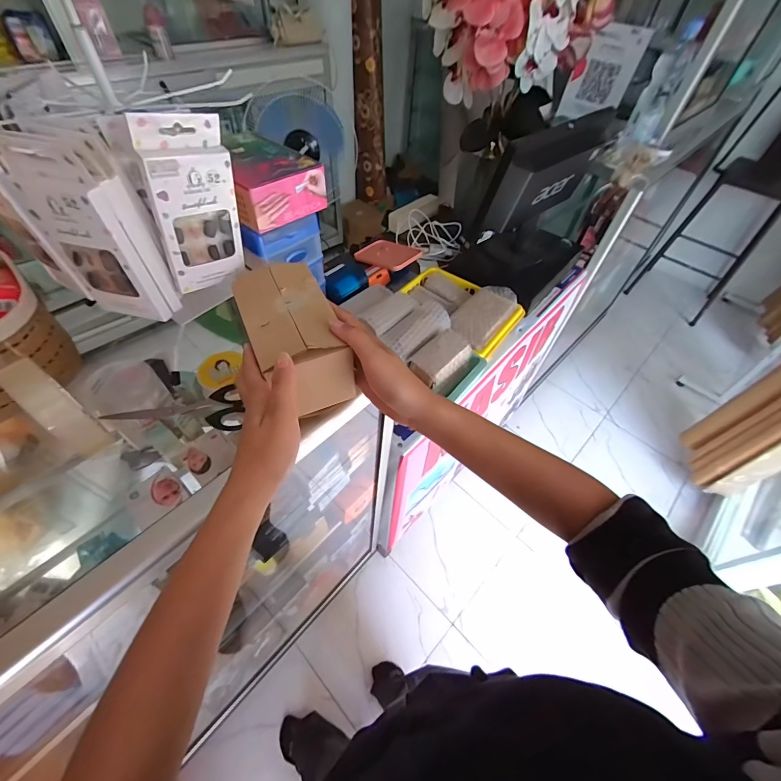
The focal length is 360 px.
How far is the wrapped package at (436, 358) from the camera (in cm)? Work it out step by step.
Opposite edges: (465, 339), (423, 382)
Physical size ~ 10.6 cm
Apparent size = sqrt((465 - 423)**2 + (382 - 339)**2) = 60 px
Distance = focal length * physical size / apparent size = 360 * 10.6 / 60 = 63.6 cm
